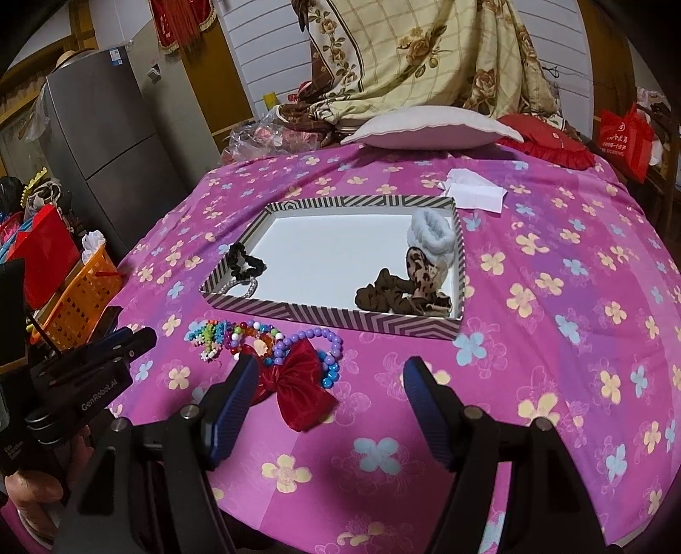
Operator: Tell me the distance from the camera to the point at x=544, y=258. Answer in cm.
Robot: 26.8
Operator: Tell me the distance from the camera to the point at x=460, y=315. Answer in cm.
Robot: 21.7
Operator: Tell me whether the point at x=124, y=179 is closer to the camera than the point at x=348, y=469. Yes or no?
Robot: No.
